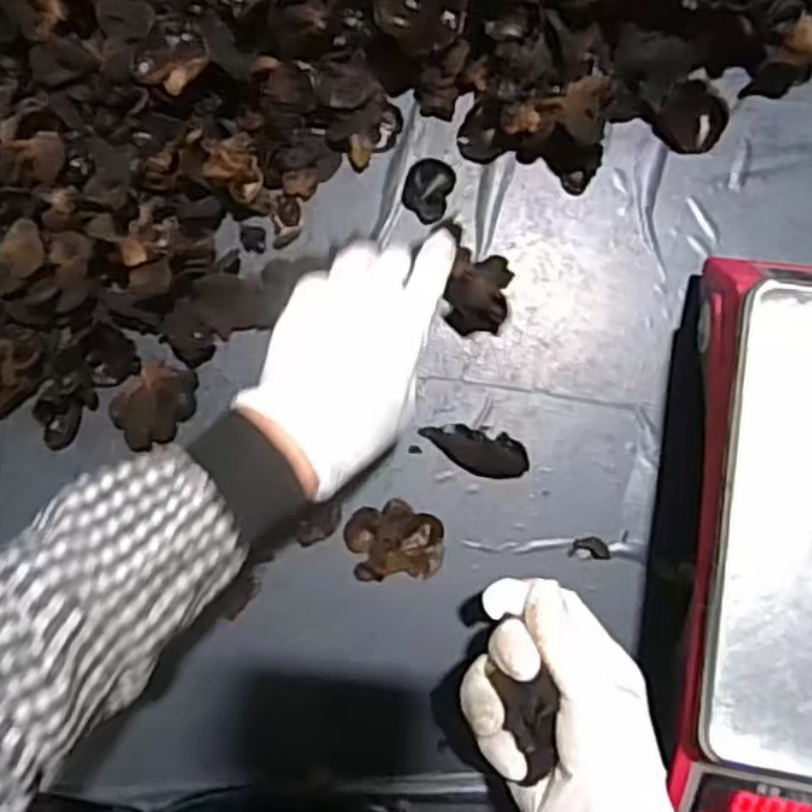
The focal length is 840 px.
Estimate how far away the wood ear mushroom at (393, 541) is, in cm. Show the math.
Edge pixels: (342, 536), (444, 536)
Actual span: about 6.0 cm
Span in the image = 444 - 342 = 102 px
Depth = focal length * actual span / span in the image = 840 * 6.0 / 102 = 49.4 cm
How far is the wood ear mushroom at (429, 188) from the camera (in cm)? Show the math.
Edge pixels: (440, 159), (421, 223)
Actual span: about 4.1 cm
Span in the image = sqrt((440 - 421)^2 + (223 - 159)^2) = 67 px
Depth = focal length * actual span / span in the image = 840 * 4.1 / 67 = 51.4 cm
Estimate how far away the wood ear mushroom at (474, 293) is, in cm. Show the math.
Edge pixels: (463, 250), (463, 336)
Actual span: about 5.2 cm
Span in the image = 336 - 250 = 86 px
Depth = focal length * actual span / span in the image = 840 * 5.2 / 86 = 50.8 cm
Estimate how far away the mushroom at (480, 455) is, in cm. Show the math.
Edge pixels: (419, 435), (528, 457)
Actual span: about 6.6 cm
Span in the image = sqrt((528 - 419)^2 + (457 - 435)^2) = 111 px
Depth = focal length * actual span / span in the image = 840 * 6.6 / 111 = 49.9 cm
